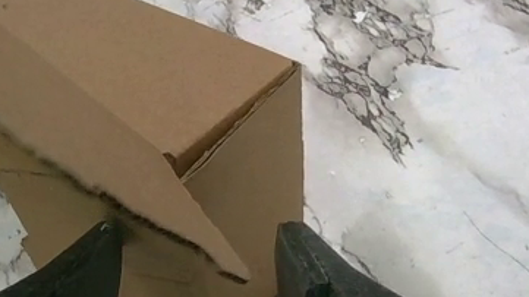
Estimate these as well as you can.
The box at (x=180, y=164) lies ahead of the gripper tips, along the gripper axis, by 0.5 centimeters.
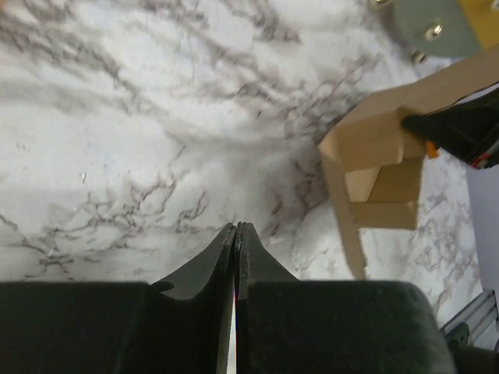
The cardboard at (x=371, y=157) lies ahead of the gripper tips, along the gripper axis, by 8.5 centimeters.
